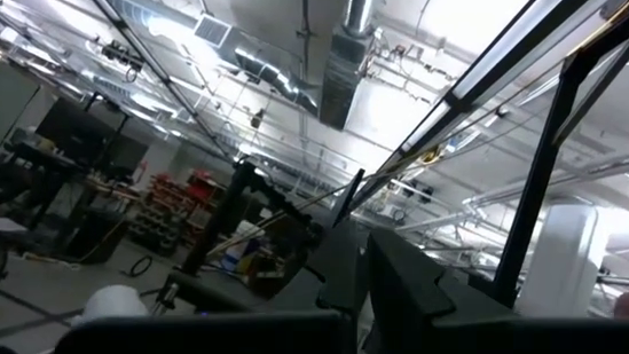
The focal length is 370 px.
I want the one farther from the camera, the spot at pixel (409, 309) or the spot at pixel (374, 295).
the spot at pixel (374, 295)
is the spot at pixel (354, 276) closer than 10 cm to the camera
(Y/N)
Y
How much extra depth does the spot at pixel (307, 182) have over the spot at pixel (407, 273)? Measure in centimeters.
511.4 cm
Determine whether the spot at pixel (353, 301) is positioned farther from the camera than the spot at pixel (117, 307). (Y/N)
N
